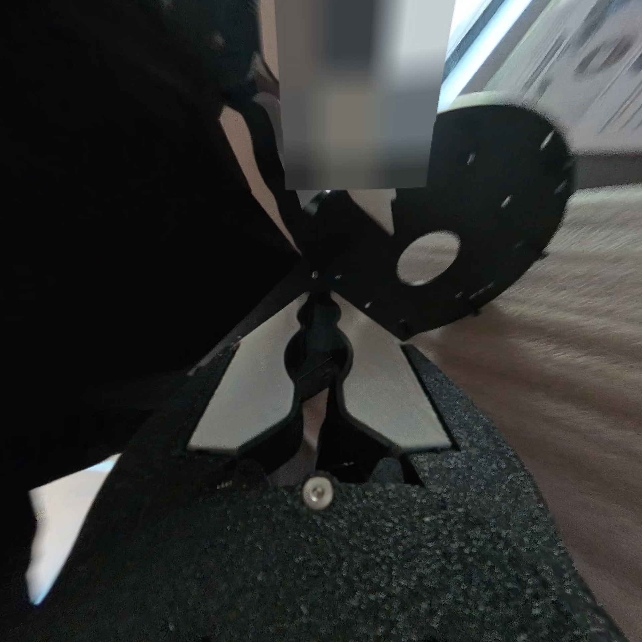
### What distance separates the point at (540,162) from the point at (225,32) (cm)? Roughly is fine. Format: JSON
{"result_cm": 16}

### How far away does the point at (540,162) sit from the point where this was shot (cm)? Roughly is fine. Format: JSON
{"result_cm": 13}

### Out of the point at (225,32) and the point at (88,497), which one is the farther away? Format: JSON
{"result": "point at (88,497)"}

### the depth at the point at (474,601) (cm)? Roughly is fine. Format: JSON
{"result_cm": 4}

### How far away does the point at (539,113) sit from the point where this was shot (cm)? Roughly is fine. Format: JSON
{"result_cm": 12}

### The point at (357,631) — depth (cm)? Roughly is fine. Format: JSON
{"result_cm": 4}

### How far apart, point to point, are the point at (88,497) and the point at (474,601) (cm)? Roughly is fine. Format: JSON
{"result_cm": 132}

### depth of the point at (105,291)
Report lengths in cm. Roughly is fine. Format: JSON
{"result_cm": 24}

